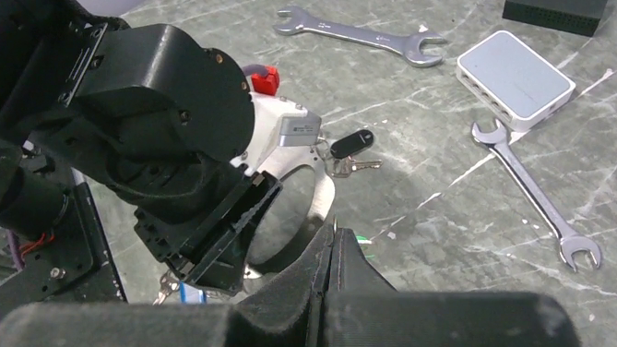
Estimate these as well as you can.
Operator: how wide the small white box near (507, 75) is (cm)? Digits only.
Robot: 7.2
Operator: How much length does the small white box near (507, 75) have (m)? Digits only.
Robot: 0.107
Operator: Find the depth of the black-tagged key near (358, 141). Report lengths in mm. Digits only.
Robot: 425
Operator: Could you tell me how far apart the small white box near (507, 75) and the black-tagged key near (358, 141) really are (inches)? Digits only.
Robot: 6.6
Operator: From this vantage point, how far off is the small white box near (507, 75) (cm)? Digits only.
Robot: 40.7
